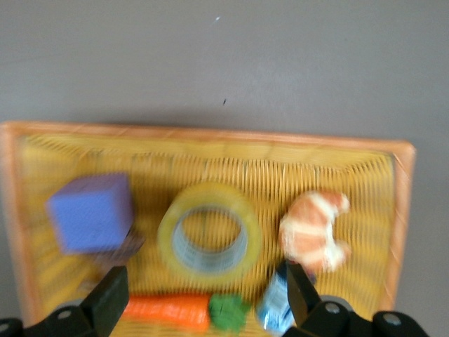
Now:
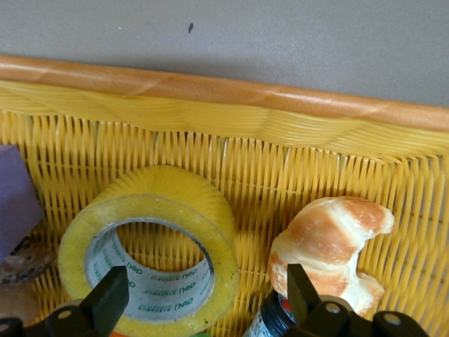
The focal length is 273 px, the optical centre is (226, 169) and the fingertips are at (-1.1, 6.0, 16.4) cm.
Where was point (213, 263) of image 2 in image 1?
[246, 231]
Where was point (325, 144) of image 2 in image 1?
[305, 160]
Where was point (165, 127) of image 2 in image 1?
[212, 155]
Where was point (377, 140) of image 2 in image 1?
[330, 155]
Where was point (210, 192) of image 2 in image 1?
[240, 193]
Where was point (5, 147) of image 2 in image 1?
[120, 174]
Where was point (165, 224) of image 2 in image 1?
[217, 210]
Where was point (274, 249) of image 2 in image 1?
[282, 225]
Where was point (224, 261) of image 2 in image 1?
[253, 229]
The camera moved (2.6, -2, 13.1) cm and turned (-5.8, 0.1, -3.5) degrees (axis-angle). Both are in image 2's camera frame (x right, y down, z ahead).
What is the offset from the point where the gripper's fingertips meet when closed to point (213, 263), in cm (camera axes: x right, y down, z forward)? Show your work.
Same point in image 1: (246, 231)
Lens distortion: small
Corrected for the turn = (246, 231) rotated by (5.8, -0.1, 3.5) degrees = (242, 204)
Parallax in y = 204 - 263 = -59 px
Pixels from centre = 204 - 169 = 35 px
Depth = (focal length * move down - pixels from centre * move ahead) / parallax = (273 * (-2) - 35 * 13.1) / (-59) = (-546 - 458.5) / (-59) = -1004.5 / (-59) = 17.0 cm
Right of the camera = (x - centre x) * depth / focal length = (213 - 226) * 17.0 / 273 = -0.8 cm
Down from the camera = (y - centre y) * depth / focal length = (263 - 169) * 17.0 / 273 = 5.9 cm
From the fingertips = (right, down, depth) - fingertips = (-0.8, 5.9, 17.0) - (-1.1, 6.0, 16.4) = (0.3, -0.1, 0.6) cm
Is that point where the fingertips would close? maybe
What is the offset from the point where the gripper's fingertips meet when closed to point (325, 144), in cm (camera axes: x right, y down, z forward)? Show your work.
Same point in image 1: (305, 160)
Lens distortion: small
Corrected for the turn = (305, 160) rotated by (5.8, -0.1, 3.5) degrees = (306, 137)
Parallax in x = 306 - 325 = -19 px
Pixels from centre = 306 - 226 = 80 px
Depth = (focal length * move right - pixels from centre * move ahead) / parallax = (273 * 2.6 - 80 * 13.1) / (-19) = (709.8 - 1048) / (-19) = -338.2 / (-19) = 17.8 cm
Right of the camera = (x - centre x) * depth / focal length = (325 - 226) * 17.8 / 273 = 6.5 cm
Down from the camera = (y - centre y) * depth / focal length = (144 - 169) * 17.8 / 273 = -1.6 cm
From the fingertips = (right, down, depth) - fingertips = (6.5, -1.6, 17.8) - (-1.1, 6.0, 16.4) = (7.6, -7.6, 1.4) cm
Is that point where the fingertips would close? no
